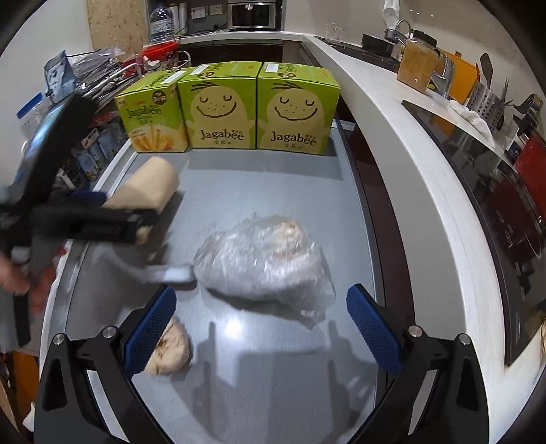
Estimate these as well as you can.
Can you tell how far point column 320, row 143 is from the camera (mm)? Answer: 277 millimetres
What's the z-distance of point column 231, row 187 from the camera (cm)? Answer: 25.8 centimetres
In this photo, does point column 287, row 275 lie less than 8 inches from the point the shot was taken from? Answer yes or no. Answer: yes
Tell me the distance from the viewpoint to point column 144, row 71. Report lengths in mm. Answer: 562 millimetres
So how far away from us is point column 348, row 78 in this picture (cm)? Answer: 22.4 centimetres
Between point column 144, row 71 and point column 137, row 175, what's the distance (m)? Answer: 0.762 metres
